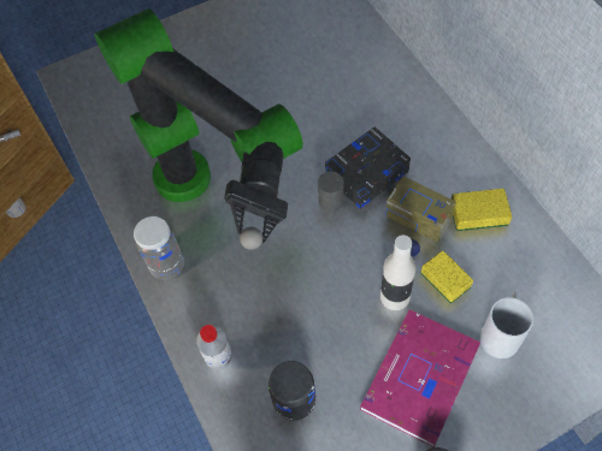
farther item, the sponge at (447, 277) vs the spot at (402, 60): the spot at (402, 60)
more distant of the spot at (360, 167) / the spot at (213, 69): the spot at (213, 69)
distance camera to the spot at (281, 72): 1.78 metres
